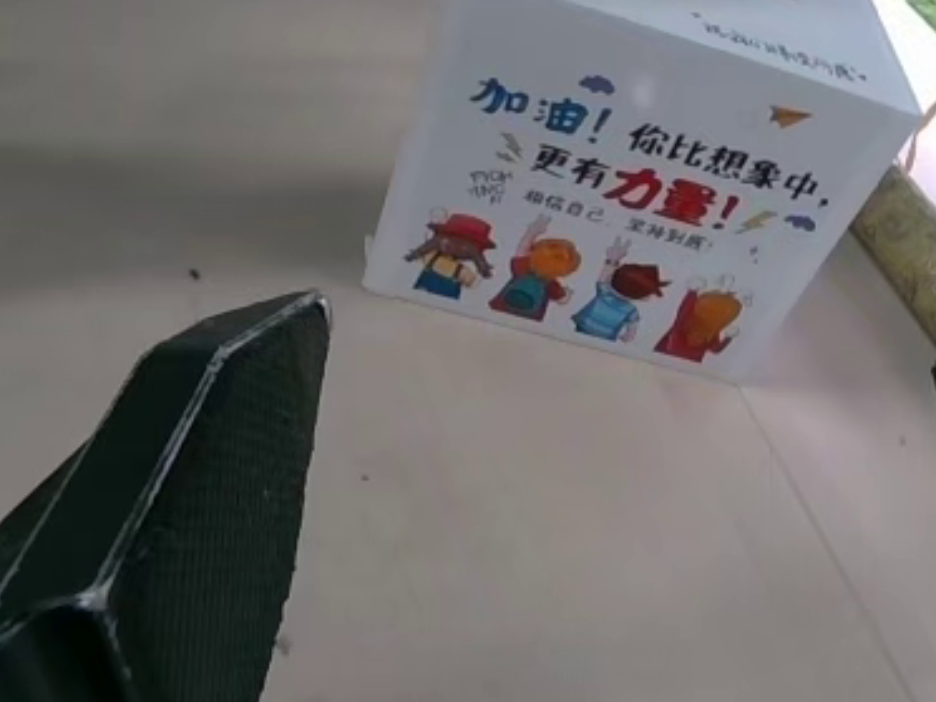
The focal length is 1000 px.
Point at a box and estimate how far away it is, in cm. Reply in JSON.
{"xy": [647, 142], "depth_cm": 34.5}
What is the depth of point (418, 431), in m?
0.355
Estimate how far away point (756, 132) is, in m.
0.339
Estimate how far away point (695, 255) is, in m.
0.373
